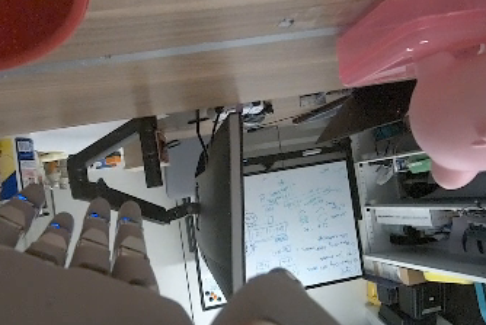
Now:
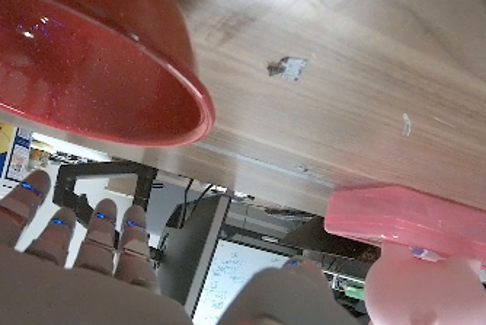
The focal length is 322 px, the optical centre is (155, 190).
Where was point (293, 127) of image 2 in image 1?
out of view
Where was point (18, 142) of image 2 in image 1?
[21, 157]
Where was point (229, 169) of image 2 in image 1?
[222, 73]
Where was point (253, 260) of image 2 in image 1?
[302, 179]
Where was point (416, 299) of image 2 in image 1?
[476, 102]
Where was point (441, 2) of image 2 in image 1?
out of view
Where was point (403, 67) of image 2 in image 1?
out of view
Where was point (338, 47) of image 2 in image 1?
out of view
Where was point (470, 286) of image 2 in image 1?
out of view
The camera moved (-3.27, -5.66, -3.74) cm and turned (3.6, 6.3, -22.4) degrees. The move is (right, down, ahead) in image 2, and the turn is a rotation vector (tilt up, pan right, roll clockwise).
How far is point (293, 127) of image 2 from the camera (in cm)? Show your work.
Same point in image 1: out of view, so can't triangulate
Depth by eye ≈ 27.7 cm
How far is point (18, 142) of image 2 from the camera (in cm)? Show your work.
Same point in image 1: (21, 157)
Lens distortion: small
Corrected for the turn = (21, 157) rotated by (-3.6, -6.3, 22.4) degrees = (0, 118)
Shift in y = 118 - 142 = -24 px
Pixels from centre = 118 - 190 = -72 px
Depth = (focal length * move down - pixels from centre * move ahead) / shift = (322 * (-5.66) - (-72) * (-3.74)) / (-24) = (-1822.52 - 269.28) / (-24) = -2091.8 / (-24) = 87.2 cm
